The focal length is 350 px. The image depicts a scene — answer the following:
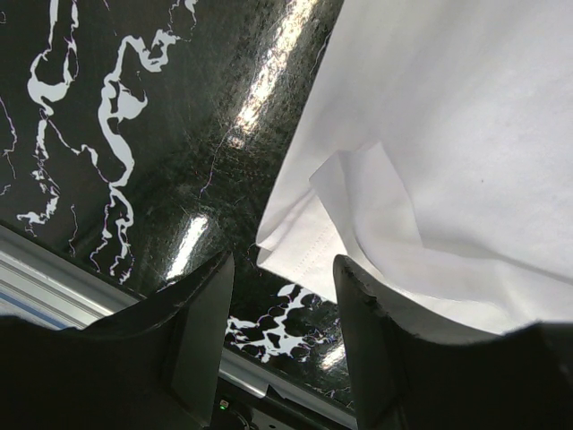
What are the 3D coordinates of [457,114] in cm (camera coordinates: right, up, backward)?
(6.8, 4.2, -13.9)

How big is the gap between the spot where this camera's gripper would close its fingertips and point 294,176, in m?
0.046

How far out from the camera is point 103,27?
15.4 cm

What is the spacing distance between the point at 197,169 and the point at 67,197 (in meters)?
0.100

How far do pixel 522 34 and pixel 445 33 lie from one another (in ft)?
0.083

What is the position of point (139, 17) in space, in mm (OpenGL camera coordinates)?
(-64, 86, -148)

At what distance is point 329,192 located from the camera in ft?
0.535

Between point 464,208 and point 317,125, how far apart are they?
78 mm

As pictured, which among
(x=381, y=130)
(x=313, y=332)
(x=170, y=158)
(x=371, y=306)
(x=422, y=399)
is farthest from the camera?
(x=313, y=332)

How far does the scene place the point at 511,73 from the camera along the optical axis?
0.418ft

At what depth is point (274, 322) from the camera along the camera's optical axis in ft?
0.796

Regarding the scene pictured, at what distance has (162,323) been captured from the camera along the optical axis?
0.238ft

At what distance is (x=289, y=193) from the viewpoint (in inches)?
6.98

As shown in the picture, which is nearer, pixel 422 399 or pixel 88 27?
pixel 422 399

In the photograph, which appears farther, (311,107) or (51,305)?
(51,305)

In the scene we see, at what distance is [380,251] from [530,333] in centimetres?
14.0

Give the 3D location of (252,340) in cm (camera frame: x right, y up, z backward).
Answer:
(-2.7, -9.2, -26.2)

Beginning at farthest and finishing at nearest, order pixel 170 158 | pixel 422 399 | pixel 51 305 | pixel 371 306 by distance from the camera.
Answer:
1. pixel 51 305
2. pixel 170 158
3. pixel 371 306
4. pixel 422 399

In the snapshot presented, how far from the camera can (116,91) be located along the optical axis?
6.73 inches

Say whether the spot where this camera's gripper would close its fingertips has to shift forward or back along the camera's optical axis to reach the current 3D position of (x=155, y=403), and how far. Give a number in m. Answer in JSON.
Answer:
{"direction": "back", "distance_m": 0.083}

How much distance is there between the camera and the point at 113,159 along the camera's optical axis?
195mm

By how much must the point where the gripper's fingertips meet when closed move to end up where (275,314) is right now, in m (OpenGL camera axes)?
(-0.007, -0.047, -0.089)

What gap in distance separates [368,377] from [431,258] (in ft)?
0.333

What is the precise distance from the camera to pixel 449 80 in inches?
5.24

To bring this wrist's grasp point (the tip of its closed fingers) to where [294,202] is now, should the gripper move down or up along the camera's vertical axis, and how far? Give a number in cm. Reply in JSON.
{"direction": "up", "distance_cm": 2.7}

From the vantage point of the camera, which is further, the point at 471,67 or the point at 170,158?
the point at 170,158
